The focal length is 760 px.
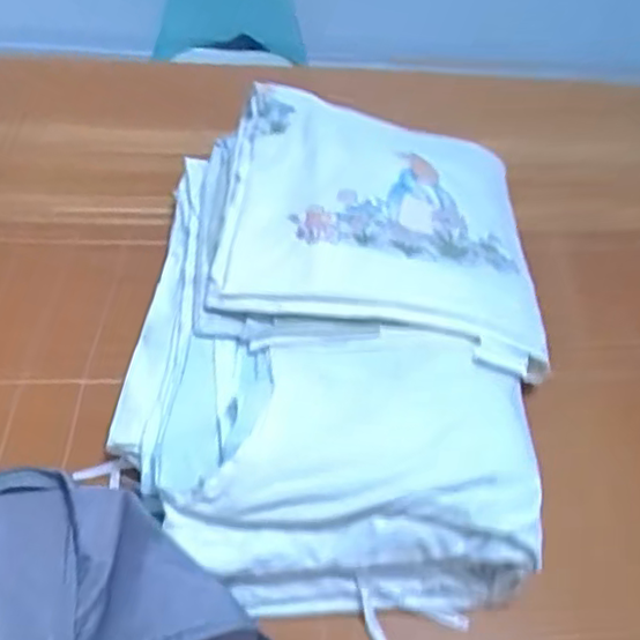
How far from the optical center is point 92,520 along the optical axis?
0.56 metres

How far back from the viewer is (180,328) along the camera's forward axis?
2.210 ft

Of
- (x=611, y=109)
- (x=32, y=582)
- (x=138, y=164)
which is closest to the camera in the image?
(x=32, y=582)

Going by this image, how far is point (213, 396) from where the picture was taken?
59.9 cm

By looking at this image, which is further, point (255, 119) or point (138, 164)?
point (138, 164)

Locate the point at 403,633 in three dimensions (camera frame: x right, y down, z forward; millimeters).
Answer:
(59, 221, 533)

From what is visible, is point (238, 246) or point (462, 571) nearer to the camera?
point (462, 571)

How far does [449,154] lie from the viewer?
806 mm

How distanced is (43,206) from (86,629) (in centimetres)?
47.2

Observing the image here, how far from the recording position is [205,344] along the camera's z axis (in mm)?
651

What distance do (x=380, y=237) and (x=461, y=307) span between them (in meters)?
0.10

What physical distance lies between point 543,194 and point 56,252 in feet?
1.84

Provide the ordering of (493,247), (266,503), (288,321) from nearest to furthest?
(266,503)
(288,321)
(493,247)

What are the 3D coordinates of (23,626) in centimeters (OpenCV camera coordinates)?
(-21.8, 22.6, 55.3)

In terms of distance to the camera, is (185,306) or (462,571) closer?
(462,571)

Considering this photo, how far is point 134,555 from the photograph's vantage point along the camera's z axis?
0.52 m

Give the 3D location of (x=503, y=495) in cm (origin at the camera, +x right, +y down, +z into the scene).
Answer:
(12.4, 11.9, 51.6)

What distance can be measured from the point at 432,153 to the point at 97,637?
1.786 feet

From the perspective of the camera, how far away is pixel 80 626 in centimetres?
51.7

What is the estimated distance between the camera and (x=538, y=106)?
3.180 ft

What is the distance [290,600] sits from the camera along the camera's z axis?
53.4cm

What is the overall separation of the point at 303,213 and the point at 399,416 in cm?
23.1
